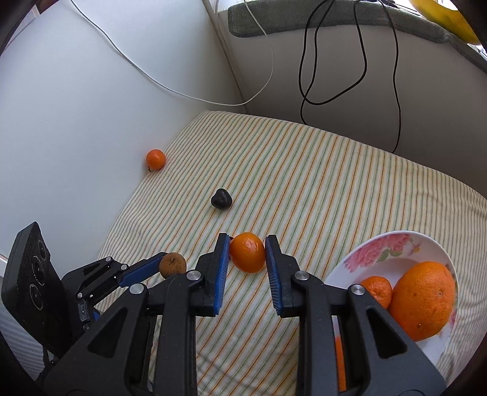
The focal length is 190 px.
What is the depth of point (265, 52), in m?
0.307
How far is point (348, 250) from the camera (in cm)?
16.6
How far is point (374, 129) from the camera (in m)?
0.321
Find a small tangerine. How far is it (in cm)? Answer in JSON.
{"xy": [247, 253], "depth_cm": 12.1}
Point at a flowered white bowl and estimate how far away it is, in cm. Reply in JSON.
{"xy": [395, 247], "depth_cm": 12.9}
